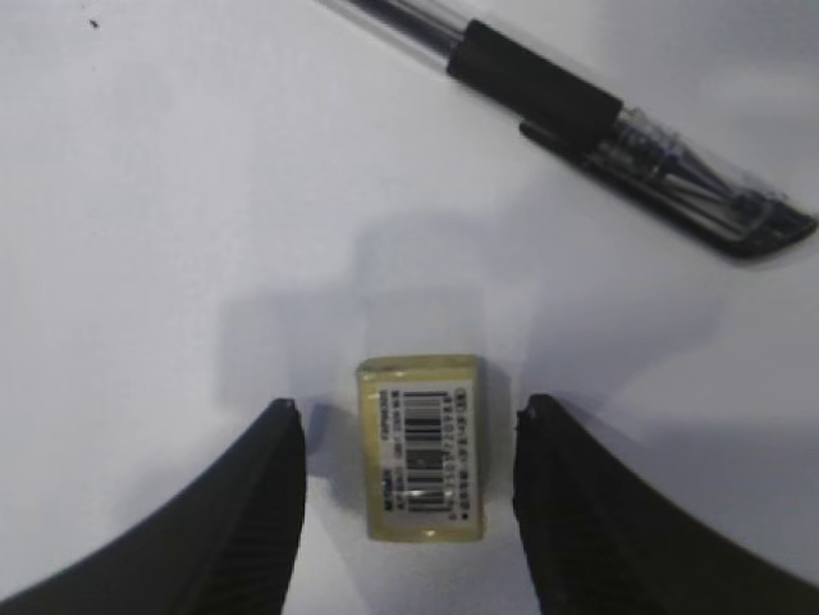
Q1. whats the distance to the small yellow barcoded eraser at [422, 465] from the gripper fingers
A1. About 1.1 centimetres

